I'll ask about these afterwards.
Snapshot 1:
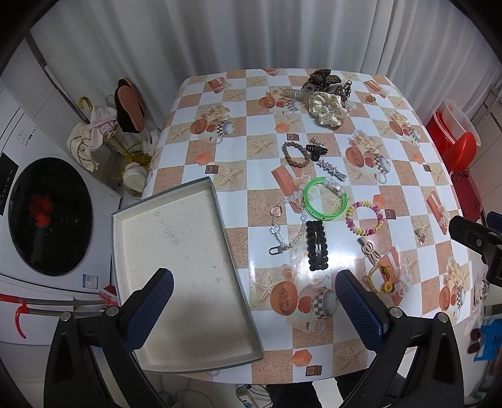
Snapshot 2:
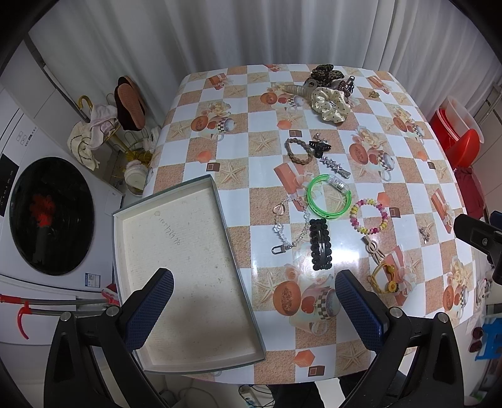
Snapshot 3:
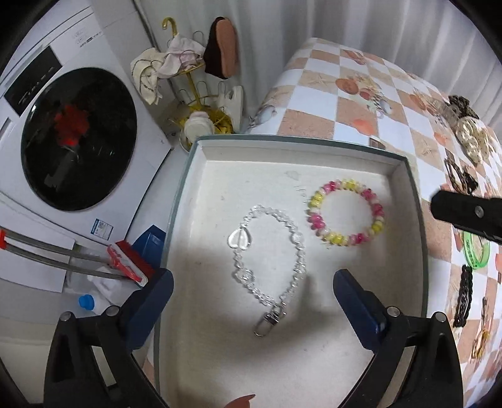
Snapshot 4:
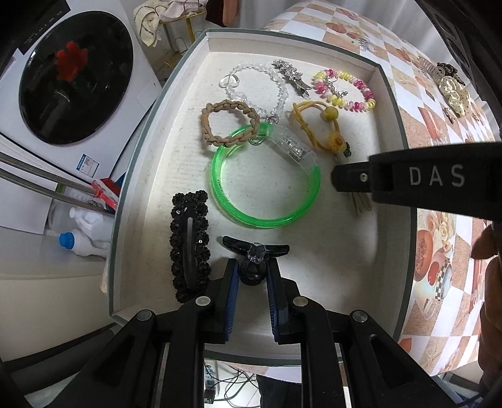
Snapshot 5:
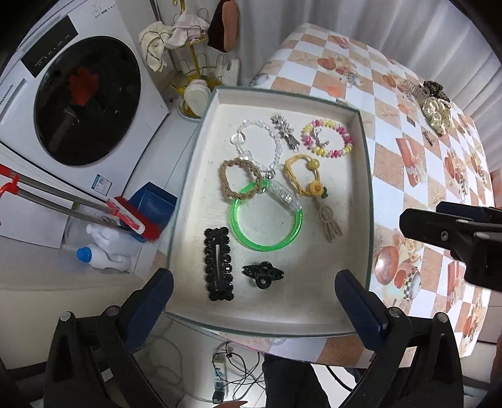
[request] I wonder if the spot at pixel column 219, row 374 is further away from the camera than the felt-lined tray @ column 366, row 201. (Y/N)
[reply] Y
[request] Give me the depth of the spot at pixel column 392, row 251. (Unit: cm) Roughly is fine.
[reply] 21 centimeters
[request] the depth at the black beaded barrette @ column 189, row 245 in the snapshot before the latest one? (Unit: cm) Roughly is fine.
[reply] 13 centimeters
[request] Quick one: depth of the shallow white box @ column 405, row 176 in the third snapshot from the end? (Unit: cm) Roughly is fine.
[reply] 15 centimeters
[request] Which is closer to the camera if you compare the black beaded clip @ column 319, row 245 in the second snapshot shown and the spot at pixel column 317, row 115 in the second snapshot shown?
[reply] The black beaded clip @ column 319, row 245 in the second snapshot shown
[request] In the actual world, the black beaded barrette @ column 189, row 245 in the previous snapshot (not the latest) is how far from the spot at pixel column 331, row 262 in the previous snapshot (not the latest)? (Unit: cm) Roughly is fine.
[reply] 10 centimeters
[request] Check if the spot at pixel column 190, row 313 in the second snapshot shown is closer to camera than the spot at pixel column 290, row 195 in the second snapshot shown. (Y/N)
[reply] Y
